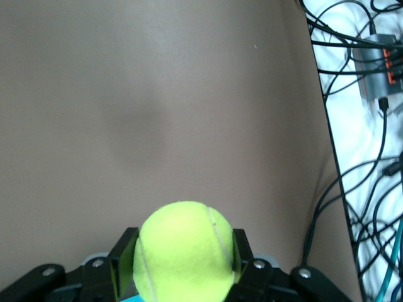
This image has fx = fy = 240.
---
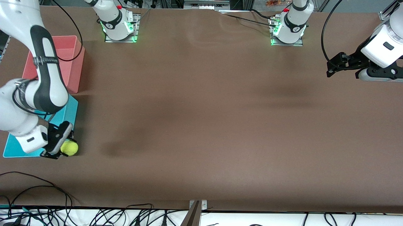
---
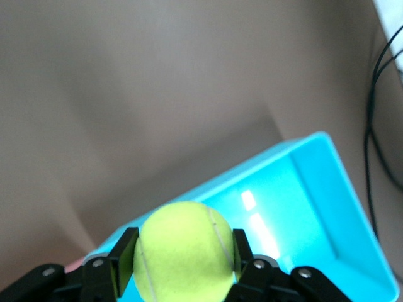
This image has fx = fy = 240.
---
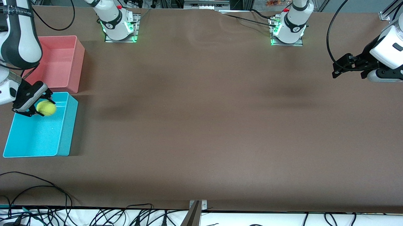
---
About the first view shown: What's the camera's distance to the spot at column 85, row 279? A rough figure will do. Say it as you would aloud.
ten centimetres
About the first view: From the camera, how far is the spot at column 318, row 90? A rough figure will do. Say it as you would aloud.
thirty-six centimetres
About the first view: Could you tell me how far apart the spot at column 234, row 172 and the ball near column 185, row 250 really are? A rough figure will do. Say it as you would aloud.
twenty-one centimetres
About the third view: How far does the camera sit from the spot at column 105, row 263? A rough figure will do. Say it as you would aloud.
eleven centimetres
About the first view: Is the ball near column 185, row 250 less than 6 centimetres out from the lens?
no
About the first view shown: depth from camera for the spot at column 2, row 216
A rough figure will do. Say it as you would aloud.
twenty-nine centimetres
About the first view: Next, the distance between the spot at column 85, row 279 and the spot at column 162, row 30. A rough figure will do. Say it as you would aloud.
thirty centimetres
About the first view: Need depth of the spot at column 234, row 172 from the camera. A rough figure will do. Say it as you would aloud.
thirty-four centimetres
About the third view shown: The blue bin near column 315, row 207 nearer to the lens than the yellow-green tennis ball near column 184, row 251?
no
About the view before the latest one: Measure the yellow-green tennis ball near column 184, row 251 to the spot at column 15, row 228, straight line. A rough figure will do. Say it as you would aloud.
thirty-three centimetres
